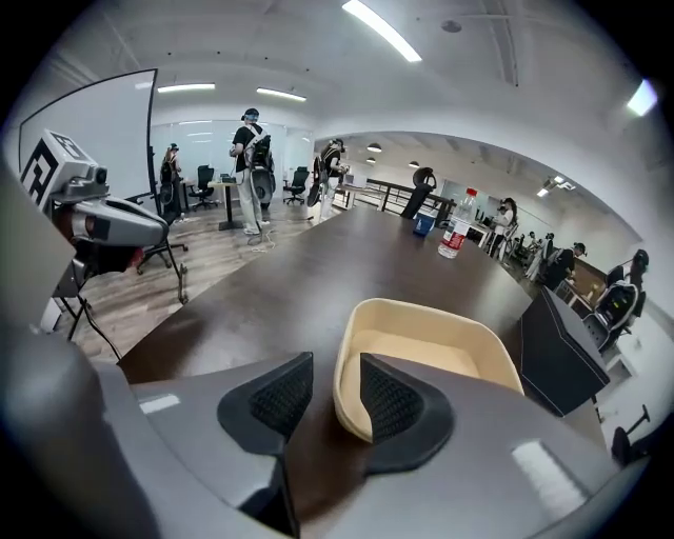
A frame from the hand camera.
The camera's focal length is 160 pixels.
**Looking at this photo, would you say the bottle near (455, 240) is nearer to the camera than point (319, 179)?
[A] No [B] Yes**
B

